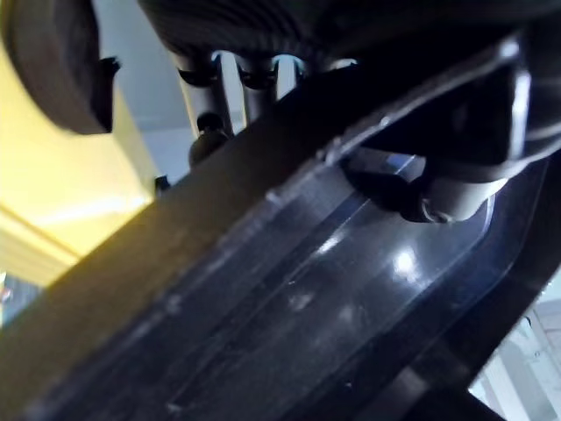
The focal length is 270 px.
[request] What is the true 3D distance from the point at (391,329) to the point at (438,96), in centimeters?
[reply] Roughly 18.8 centimeters.
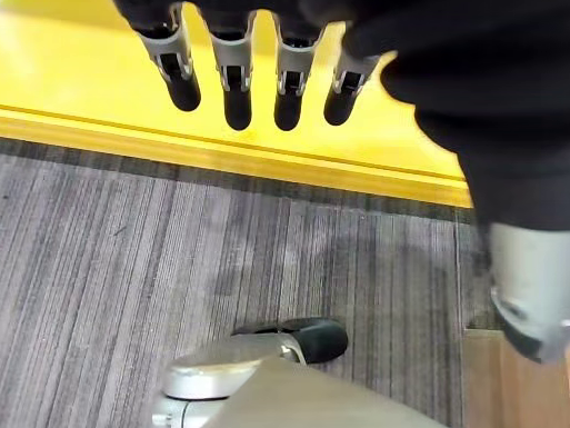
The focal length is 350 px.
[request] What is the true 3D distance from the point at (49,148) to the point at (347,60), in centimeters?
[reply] Roughly 65.7 centimeters.
